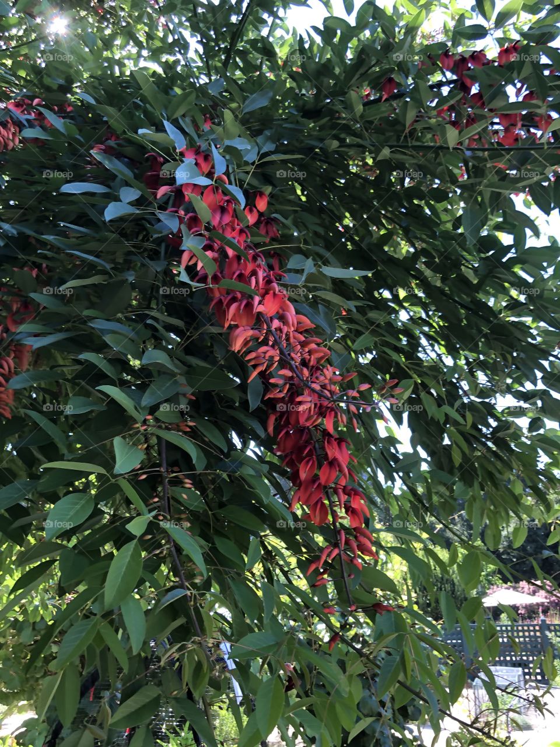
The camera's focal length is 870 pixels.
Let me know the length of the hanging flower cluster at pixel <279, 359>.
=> 660 millimeters.
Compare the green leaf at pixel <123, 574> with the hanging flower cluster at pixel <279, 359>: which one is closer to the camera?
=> The green leaf.
